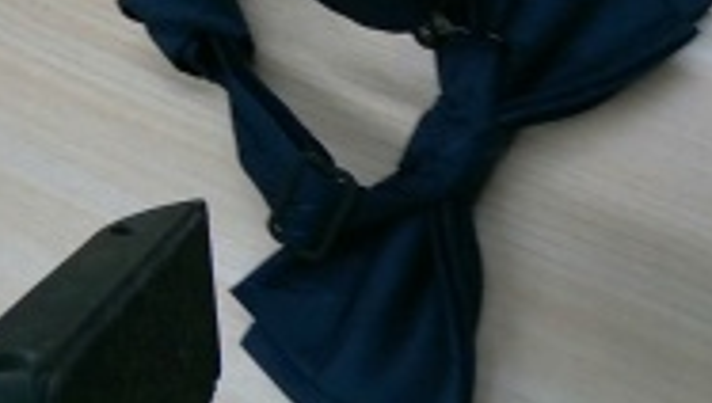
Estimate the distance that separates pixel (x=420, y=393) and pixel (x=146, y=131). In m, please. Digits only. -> 0.090
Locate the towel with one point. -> No towel in this image
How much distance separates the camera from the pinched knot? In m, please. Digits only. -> 0.156
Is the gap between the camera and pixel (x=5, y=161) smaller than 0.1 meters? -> No
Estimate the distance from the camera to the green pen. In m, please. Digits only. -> Not visible
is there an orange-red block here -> No
